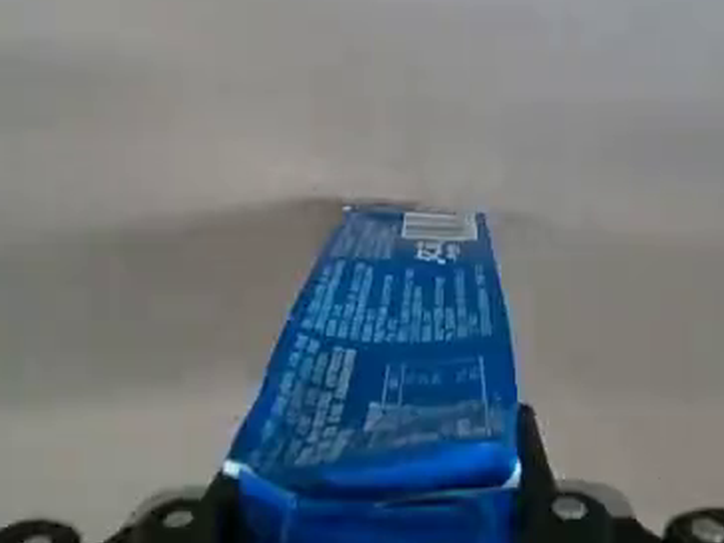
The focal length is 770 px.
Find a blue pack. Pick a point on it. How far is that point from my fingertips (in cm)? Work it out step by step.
Where the fingertips would meet: at (398, 434), depth: about 15.6 cm
Blue pack: at (372, 454), depth: about 12.8 cm
Forward = object depth - fingertip depth = 12.8 - 15.6 = -2.8 cm
Right of the fingertips: about -0.3 cm
Down from the fingertips: about -0.6 cm
Total distance = sqrt(forward^2 + right^2 + down^2) = sqrt((-2.8)^2 + (-0.3)^2 + (-0.6)^2) = 2.9 cm
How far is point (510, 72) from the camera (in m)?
0.327
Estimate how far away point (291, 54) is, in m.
0.304
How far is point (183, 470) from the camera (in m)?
0.332
